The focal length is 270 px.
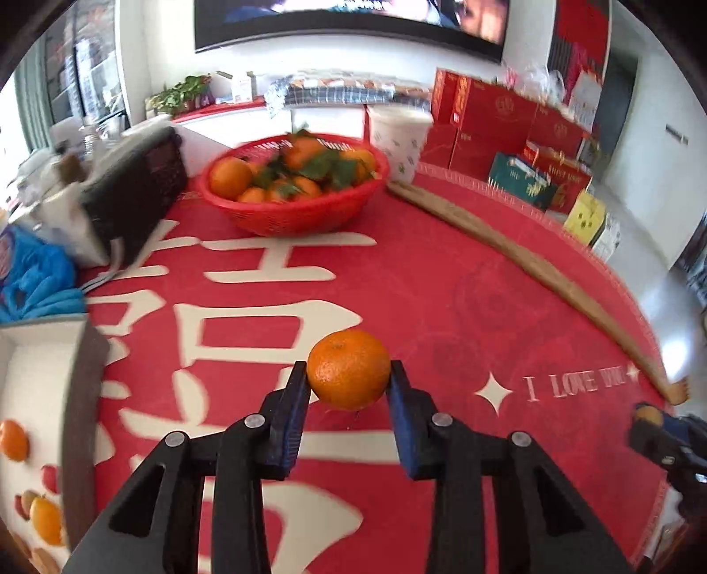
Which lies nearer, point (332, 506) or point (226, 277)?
point (332, 506)

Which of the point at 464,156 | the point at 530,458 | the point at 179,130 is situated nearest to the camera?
the point at 530,458

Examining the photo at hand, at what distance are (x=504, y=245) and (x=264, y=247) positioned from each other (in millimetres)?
215

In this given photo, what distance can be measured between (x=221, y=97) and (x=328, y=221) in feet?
5.752

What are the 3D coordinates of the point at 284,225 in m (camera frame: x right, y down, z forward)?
(-0.046, -0.056, 0.191)

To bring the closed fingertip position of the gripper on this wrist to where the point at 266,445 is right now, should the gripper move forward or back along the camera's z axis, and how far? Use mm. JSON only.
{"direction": "back", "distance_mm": 59}

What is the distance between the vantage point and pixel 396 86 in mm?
1048

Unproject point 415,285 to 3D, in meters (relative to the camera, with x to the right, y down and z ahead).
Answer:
(0.050, -0.012, 0.193)

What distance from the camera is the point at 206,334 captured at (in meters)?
0.160

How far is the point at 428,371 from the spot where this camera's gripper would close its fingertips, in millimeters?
54

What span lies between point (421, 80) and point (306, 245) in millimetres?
1726

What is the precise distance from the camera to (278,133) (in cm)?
125.9

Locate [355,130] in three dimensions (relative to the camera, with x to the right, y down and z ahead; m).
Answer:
(0.044, -0.926, 1.258)

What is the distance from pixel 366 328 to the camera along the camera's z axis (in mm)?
170

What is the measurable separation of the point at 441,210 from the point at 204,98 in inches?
70.98

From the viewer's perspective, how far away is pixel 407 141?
0.789 ft

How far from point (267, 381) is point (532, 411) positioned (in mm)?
167

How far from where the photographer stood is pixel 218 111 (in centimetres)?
110.2

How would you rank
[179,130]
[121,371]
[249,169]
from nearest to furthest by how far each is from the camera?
[121,371], [249,169], [179,130]

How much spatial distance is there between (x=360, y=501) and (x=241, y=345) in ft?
0.370

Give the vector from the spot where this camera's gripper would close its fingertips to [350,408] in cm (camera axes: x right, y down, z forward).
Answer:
(0.2, 1.0, -2.2)

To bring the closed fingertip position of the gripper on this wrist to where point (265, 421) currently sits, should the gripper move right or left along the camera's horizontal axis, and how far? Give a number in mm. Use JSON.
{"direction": "left", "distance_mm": 26}

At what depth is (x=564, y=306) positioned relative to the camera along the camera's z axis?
0.624 ft

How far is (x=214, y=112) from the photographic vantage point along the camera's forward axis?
43.25 inches

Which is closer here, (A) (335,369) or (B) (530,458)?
(B) (530,458)

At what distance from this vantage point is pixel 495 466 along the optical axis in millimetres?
63

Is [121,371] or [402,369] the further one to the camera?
[121,371]
